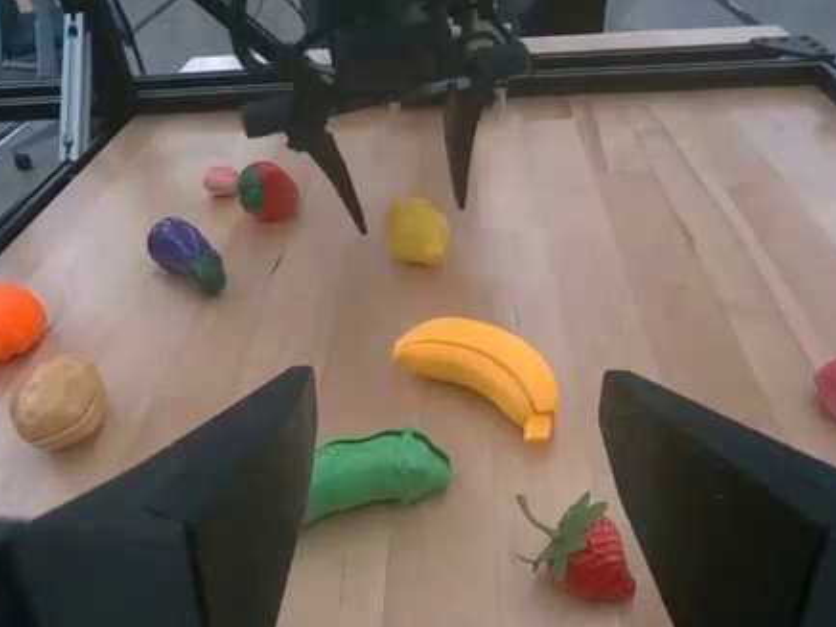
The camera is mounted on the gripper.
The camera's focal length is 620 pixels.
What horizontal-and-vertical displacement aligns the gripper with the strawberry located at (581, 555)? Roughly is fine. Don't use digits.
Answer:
right: six centimetres and down: twelve centimetres
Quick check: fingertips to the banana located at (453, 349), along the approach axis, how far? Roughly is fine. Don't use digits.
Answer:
twenty centimetres
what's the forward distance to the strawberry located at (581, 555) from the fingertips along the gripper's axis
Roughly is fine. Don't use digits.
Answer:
nine centimetres
